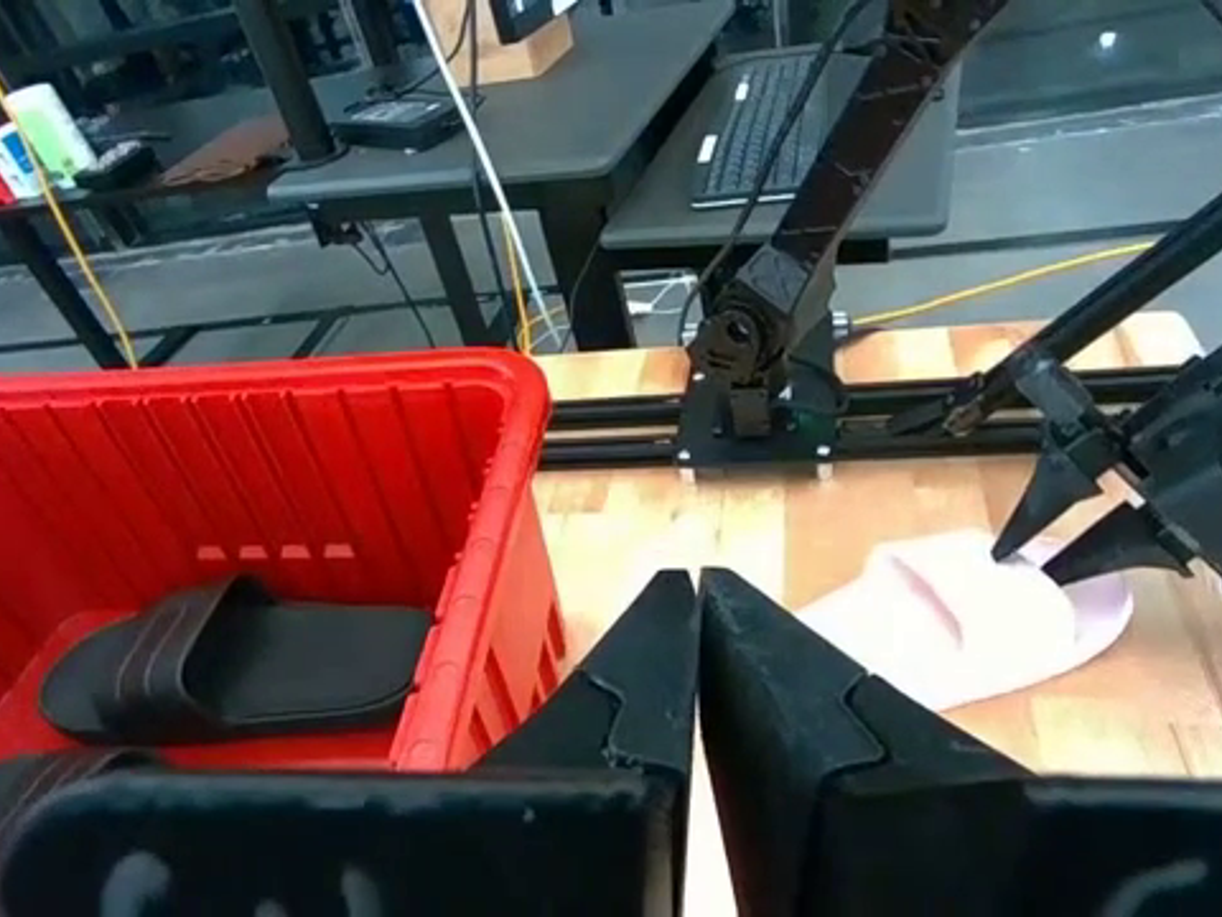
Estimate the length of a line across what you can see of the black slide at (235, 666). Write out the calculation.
Physical size ≈ 9.9 cm
Edge pixels: (228, 582), (241, 735)
Size in pixels = √((241 - 228)² + (735 - 582)²) = 154 px
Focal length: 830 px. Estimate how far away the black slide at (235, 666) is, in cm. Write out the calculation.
Distance = focal length × physical size / size in pixels = 830 × 9.9 / 154 = 53.4 cm
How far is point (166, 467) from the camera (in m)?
0.529
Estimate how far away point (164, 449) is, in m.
0.519
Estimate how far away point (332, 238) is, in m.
1.108
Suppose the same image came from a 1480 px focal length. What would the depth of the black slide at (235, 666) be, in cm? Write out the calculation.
Distance = focal length × physical size / size in pixels = 1480 × 9.9 / 154 = 95.1 cm
